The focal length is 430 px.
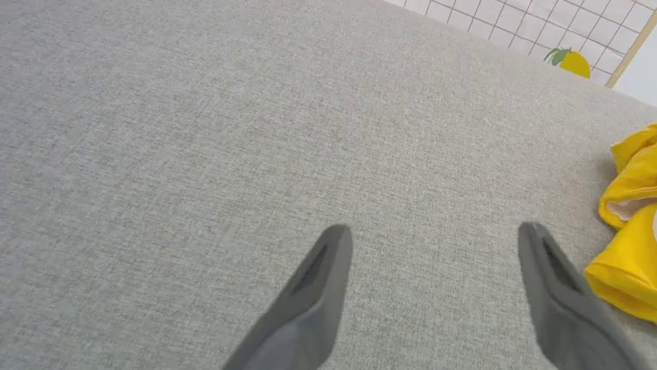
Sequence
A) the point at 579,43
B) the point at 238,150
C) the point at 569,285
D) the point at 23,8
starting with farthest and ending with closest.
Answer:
the point at 579,43 > the point at 23,8 > the point at 238,150 > the point at 569,285

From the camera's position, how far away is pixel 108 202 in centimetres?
18.7

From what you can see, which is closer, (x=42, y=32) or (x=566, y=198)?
(x=566, y=198)

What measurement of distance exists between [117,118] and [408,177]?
0.460 feet

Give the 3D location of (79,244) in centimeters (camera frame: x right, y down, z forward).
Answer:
(-9.0, 2.2, 17.4)

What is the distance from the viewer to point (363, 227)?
19.4 cm

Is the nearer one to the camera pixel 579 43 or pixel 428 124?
pixel 428 124

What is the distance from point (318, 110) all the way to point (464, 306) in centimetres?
13.6

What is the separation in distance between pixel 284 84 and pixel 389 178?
8.9 cm

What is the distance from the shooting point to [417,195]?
21.3 cm

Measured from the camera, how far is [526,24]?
0.848 metres

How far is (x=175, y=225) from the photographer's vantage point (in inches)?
7.24

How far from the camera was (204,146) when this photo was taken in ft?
0.705

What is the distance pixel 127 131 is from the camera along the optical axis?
215 millimetres

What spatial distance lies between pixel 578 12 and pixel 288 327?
971mm

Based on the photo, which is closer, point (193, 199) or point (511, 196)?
point (193, 199)

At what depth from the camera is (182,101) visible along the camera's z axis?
0.773 feet

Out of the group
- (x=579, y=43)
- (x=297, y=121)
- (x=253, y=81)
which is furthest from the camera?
(x=579, y=43)

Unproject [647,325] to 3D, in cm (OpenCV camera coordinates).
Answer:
(15.6, 6.9, 17.7)

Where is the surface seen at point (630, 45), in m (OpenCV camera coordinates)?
(0.639, -0.304, 0.804)

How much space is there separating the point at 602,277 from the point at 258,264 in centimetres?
15.7

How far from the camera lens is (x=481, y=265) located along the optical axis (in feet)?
0.617

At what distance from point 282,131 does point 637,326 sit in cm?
20.4
